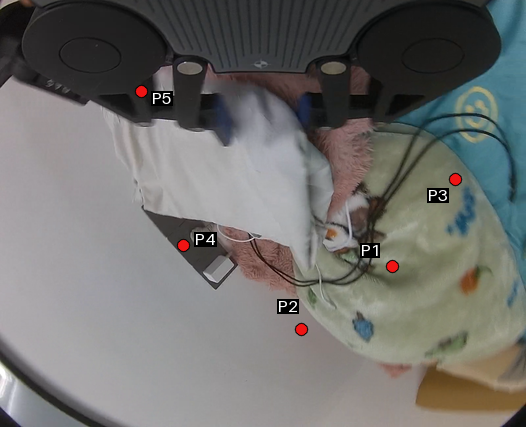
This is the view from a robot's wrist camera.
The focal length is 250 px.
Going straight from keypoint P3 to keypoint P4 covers 52.8 centimeters.
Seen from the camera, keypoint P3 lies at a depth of 24.4 centimeters.
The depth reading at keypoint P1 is 31.1 centimeters.
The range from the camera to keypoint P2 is 70.6 centimeters.
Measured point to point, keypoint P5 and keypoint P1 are 36.0 centimeters apart.
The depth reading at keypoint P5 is 6.8 centimeters.
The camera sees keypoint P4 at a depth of 52.2 centimeters.
